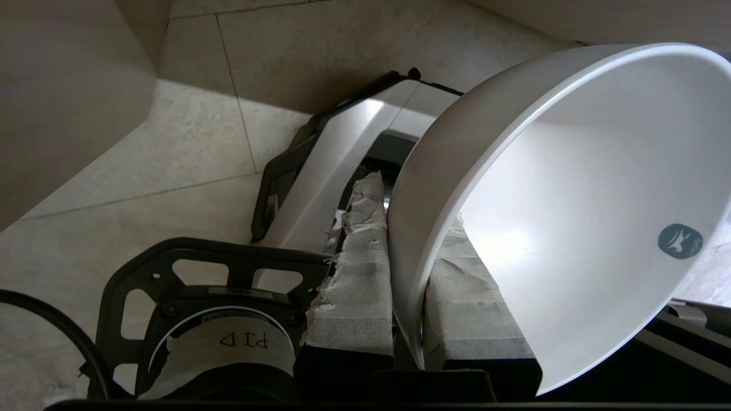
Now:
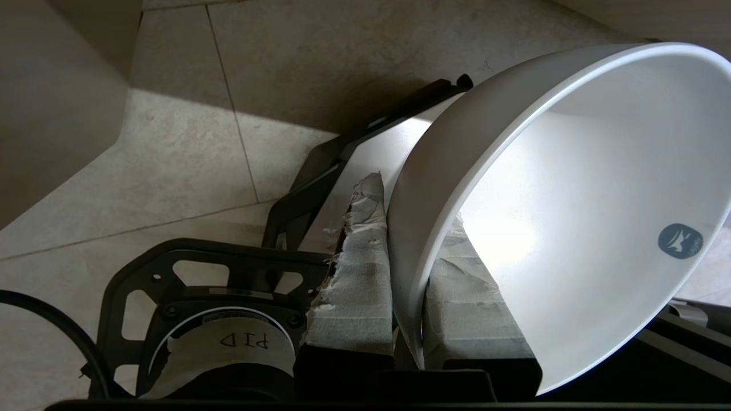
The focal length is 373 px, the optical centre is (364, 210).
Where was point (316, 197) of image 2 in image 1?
[298, 159]
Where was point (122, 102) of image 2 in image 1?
[151, 89]
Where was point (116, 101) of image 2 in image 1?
[150, 87]
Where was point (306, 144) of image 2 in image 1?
[295, 125]
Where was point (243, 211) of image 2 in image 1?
[244, 179]
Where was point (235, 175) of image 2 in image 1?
[237, 149]
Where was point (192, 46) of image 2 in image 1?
[205, 46]
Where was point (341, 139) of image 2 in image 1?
[317, 116]
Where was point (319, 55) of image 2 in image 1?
[304, 53]
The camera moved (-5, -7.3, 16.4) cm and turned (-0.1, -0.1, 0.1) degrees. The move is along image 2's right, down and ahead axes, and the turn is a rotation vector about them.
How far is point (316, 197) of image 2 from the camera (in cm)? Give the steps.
In image 1: (298, 159)
Lens distortion: small
Corrected for the turn = (298, 159) rotated by (0.1, 0.1, -0.1) degrees = (299, 158)
Shift in y = 158 − 197 = -39 px
Pixels from centre = 158 − 210 = -52 px
Depth = (focal length × move down − pixels from centre × move ahead) ÷ shift = (373 × (-7.3) − (-52) × 16.4) ÷ (-39) = (-2722.9 − (-852.8)) ÷ (-39) = -1870.1 ÷ (-39) = 48.0 cm
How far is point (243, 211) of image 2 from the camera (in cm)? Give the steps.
In image 1: (244, 179)
Lens distortion: small
Corrected for the turn = (244, 179) rotated by (0.1, 0.1, -0.1) degrees = (245, 179)
Shift in y = 179 − 211 = -32 px
Pixels from centre = 179 − 210 = -31 px
Depth = (focal length × move down − pixels from centre × move ahead) ÷ shift = (373 × (-7.3) − (-31) × 16.4) ÷ (-32) = (-2722.9 − (-508.4)) ÷ (-32) = -2214.5 ÷ (-32) = 69.2 cm
